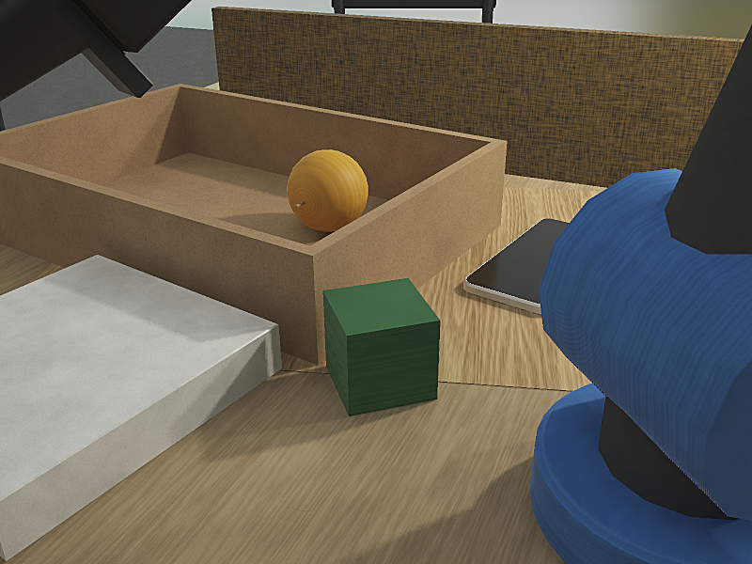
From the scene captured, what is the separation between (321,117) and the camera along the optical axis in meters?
0.713

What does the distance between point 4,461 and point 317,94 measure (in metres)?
0.848

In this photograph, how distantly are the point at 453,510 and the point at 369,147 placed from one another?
0.408 m

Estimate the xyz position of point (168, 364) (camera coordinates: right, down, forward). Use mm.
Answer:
(-112, 45, 414)

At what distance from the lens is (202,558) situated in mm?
337

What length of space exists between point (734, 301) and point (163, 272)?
0.377 metres

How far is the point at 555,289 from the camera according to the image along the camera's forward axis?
1.093 feet

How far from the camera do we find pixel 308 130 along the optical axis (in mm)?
728

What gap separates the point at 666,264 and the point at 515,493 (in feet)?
0.480

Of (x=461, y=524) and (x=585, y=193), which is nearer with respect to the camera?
(x=461, y=524)

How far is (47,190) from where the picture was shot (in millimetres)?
563

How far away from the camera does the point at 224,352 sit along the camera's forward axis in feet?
1.392

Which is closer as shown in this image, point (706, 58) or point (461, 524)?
point (461, 524)

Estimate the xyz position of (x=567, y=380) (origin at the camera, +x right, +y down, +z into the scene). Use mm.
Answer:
(114, 59, 455)

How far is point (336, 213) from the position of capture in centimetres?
61.1

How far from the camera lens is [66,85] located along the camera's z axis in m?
4.191

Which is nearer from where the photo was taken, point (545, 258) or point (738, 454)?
point (738, 454)
